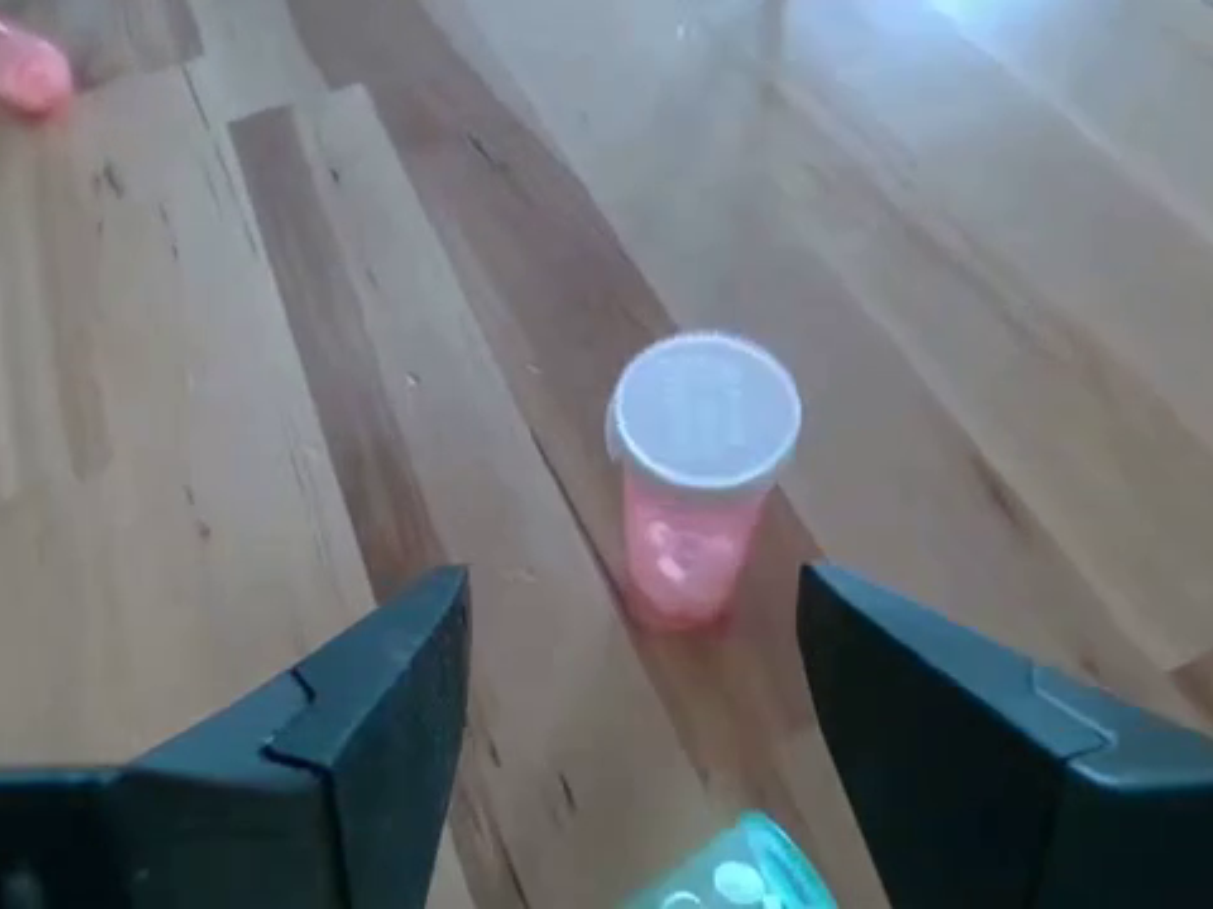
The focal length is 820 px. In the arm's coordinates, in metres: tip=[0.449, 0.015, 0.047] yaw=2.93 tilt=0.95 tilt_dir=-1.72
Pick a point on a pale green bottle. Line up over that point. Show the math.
Pale green bottle: pixel (734, 869)
Where the gripper would land: (653, 715)
Gap right in the picture ≈ 0.011 m
Gap up in the picture ≈ -0.027 m
Picture right, in the arm's axes = (cos(yaw), sin(yaw)) = (cos(2.93), sin(2.93)) = (-0.978, 0.210)
Picture up, in the arm's axes = (-sin(yaw), cos(yaw)) = (-0.210, -0.978)
Move = gap right × picture right + gap up × picture up = 0.011 × (-0.978, 0.210) + (-0.027) × (-0.210, -0.978) = (-0.005, 0.029) m
Goal = tip + move = (0.449, 0.015) + (-0.005, 0.029) = (0.444, 0.044) m
Length of the move = √((-0.005)² + 0.029²) = 0.029 m
Already lined up (within 0.02 m)? 0.029 ≥ 0.02, so no
